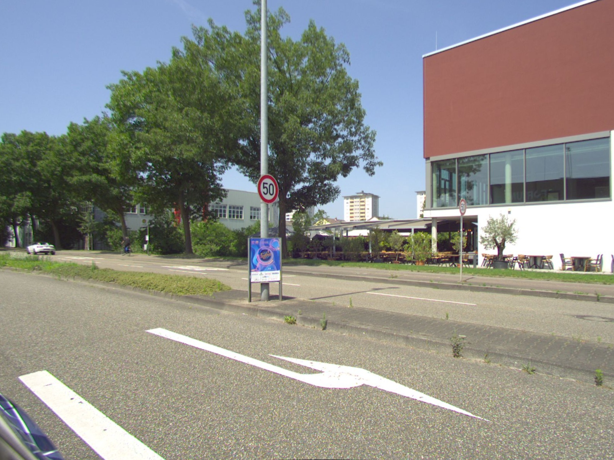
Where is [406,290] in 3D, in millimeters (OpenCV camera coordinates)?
(3275, 1948, 12492)

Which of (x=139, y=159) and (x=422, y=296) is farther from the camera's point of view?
(x=139, y=159)

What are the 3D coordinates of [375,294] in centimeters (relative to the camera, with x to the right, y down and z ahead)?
(195, 178, 1071)

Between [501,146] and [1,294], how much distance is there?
2439cm

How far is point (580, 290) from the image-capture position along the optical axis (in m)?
11.2

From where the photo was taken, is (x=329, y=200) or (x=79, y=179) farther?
(x=79, y=179)

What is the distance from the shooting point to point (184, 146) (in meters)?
23.0

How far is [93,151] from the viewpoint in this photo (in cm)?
3882

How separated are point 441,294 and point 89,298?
940cm

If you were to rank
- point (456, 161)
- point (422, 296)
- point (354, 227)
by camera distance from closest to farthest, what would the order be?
point (422, 296) < point (456, 161) < point (354, 227)

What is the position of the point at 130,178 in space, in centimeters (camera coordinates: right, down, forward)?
(-1405, -397, 3121)

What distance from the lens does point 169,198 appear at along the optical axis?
3397 cm

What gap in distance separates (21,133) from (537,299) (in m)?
65.3

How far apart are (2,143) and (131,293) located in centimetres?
5932

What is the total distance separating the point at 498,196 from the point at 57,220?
185ft

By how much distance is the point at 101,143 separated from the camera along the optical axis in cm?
3792

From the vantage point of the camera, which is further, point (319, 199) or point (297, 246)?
point (297, 246)

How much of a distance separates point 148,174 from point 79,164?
22.7 ft

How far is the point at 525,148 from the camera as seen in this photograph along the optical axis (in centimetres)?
2191

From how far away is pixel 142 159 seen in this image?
26710 millimetres

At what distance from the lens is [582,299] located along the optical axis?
10.6 m

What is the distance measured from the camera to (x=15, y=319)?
7.23 m

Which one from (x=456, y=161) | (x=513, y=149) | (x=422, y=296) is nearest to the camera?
(x=422, y=296)
